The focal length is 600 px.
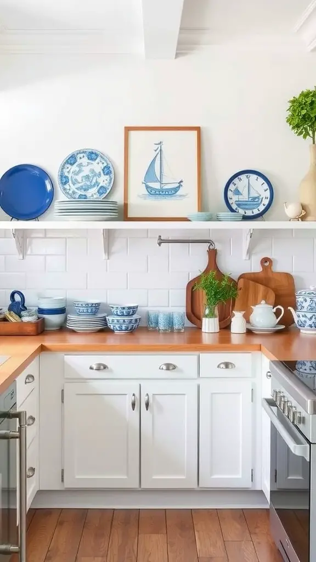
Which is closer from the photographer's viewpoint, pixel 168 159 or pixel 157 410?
pixel 157 410

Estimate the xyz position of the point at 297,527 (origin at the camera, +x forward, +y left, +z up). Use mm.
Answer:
(2141, -497, -881)

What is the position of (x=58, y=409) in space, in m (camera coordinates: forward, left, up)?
(3.01, 0.50, -0.65)

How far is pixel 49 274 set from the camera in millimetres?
3609

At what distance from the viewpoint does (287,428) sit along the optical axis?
7.25 ft

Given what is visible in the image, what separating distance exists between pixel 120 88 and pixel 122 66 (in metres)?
0.13

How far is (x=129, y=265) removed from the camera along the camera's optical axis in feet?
11.8

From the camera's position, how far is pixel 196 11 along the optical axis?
10.1 ft

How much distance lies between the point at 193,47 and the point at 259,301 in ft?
5.07

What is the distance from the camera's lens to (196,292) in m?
3.59

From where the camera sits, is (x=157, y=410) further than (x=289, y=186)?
No

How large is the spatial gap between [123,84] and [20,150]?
28.5 inches

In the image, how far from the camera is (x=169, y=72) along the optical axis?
355 centimetres

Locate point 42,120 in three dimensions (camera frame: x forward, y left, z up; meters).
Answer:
(3.55, 0.68, 0.95)

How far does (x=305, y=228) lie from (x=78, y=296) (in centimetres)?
138

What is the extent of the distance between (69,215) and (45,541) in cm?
165

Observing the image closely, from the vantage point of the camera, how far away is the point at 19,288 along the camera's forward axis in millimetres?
3611

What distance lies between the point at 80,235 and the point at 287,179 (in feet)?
4.21

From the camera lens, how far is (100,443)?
9.85 ft

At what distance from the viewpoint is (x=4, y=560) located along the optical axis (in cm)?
202
